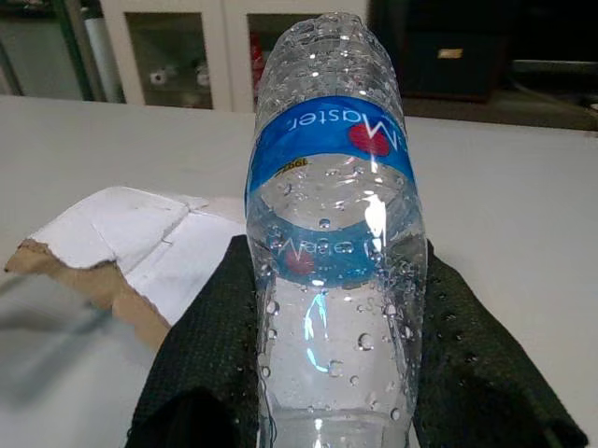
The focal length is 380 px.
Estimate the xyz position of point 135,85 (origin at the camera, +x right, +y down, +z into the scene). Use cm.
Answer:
(-48.7, -40.0, 112.3)

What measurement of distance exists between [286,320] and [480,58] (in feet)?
3.16

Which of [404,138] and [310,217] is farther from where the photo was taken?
[404,138]

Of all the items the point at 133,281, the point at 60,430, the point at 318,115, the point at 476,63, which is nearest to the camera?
the point at 318,115

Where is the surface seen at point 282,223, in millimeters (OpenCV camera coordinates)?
(-3, 1, 76)

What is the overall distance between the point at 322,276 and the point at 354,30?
9.2 cm

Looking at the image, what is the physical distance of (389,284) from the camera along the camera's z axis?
0.07m

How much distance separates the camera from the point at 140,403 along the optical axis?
0.183 feet

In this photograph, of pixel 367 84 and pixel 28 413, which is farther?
pixel 28 413

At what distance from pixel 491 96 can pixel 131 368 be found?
3.142 feet

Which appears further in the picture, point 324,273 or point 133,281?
point 133,281

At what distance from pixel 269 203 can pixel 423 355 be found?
0.04 metres

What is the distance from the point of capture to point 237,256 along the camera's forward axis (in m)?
0.08

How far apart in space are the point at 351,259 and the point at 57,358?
0.19m

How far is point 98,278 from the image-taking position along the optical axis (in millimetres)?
202

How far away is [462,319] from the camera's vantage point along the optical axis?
65 mm

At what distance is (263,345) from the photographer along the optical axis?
0.223ft

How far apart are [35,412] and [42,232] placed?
92 millimetres

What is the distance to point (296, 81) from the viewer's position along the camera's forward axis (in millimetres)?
107

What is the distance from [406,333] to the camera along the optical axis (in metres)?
0.07

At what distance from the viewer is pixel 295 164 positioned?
3.22 inches

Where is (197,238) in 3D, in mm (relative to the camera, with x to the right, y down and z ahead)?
(-62, 12, 232)

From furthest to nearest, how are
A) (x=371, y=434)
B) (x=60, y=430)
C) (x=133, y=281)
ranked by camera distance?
(x=133, y=281) > (x=60, y=430) > (x=371, y=434)
